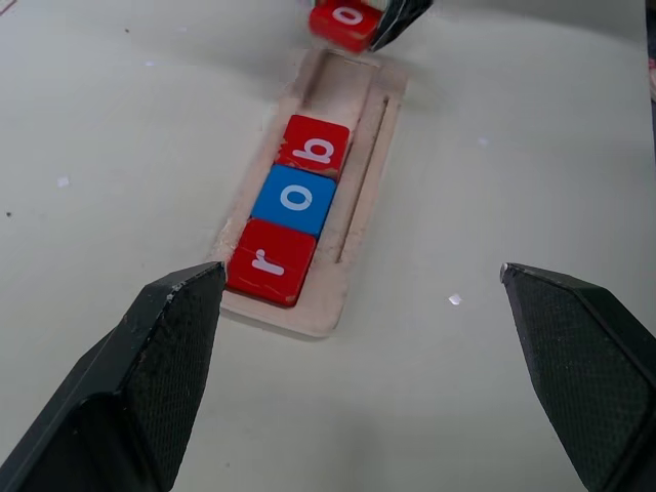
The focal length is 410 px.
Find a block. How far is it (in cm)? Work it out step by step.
Pixel: (294, 199)
Edges: (262, 188), (327, 209)
Size in the image = sqrt((327 - 262)**2 + (209 - 188)**2) = 68 px
Actual size ~ 3.1 cm
Depth = focal length * actual size / size in the image = 410 * 3.1 / 68 = 18.7 cm
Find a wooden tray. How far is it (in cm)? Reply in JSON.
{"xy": [354, 92], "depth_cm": 22.4}
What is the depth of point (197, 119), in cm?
21.0
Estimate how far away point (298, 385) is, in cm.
15.7
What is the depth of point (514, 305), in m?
0.097
